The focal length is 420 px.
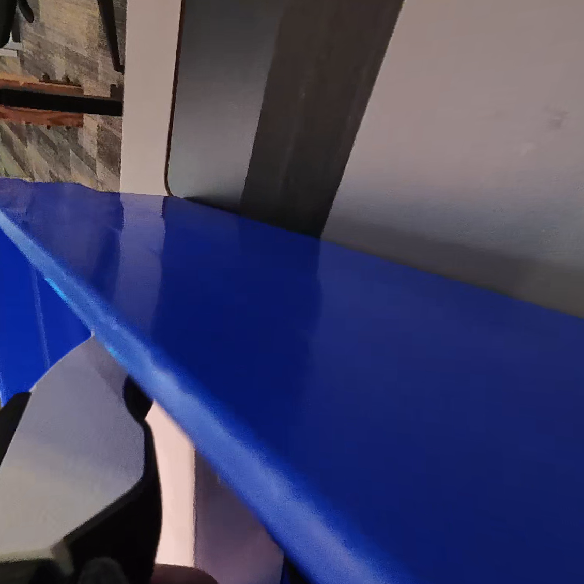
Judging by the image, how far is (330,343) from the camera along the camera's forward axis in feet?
0.218

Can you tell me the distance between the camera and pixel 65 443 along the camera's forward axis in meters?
0.069

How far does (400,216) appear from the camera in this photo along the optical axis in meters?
0.133

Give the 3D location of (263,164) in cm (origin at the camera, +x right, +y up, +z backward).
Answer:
(-1.4, 4.9, -17.4)

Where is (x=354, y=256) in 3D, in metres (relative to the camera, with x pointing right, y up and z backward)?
(0.016, 0.009, -0.131)

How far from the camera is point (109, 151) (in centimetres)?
198.5

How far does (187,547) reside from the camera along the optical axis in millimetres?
190

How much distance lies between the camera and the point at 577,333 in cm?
9.1

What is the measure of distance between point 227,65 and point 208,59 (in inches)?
0.61

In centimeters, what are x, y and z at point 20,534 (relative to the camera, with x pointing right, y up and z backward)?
(-4.1, -3.7, -5.2)

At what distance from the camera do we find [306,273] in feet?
0.336

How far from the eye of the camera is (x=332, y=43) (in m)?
0.144

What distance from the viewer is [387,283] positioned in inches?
4.16
